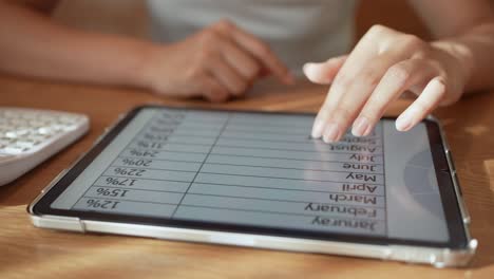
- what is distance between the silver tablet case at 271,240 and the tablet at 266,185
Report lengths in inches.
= 2
